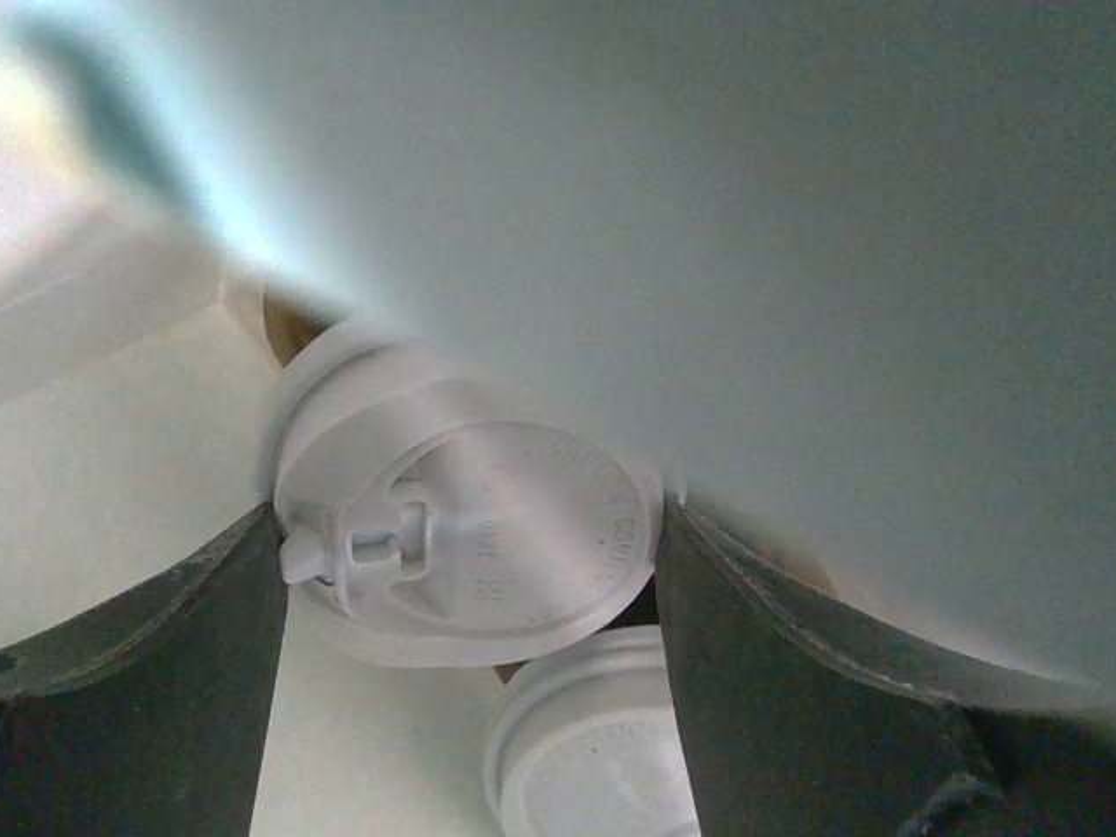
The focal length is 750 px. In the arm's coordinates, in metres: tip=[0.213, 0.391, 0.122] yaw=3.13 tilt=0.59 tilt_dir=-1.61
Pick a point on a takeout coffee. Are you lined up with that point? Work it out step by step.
Takeout coffee: pixel (508, 543)
Spot straight below the gripper: (476, 504)
Offset right in the image ≈ 0.005 m
Offset up in the image ≈ -0.001 m
Image right, in the arm's axes = (cos(yaw), sin(yaw)) = (cos(3.13), sin(3.13)) = (-1.000, 0.012)
Image up, in the arm's axes = (-sin(yaw), cos(yaw)) = (-0.012, -1.000)
Move = offset right * image right + offset up * image up = 0.005 * (-1.000, 0.012) + (-0.001) * (-0.012, -1.000) = (-0.005, 0.001) m
Target = tip + move = (0.213, 0.391) + (-0.005, 0.001) = (0.208, 0.392) m
Distance to move = sqrt((-0.005)^2 + 0.001^2) = 0.005 m
Lined up (within 0.02 m)? 0.005 < 0.02, so yes
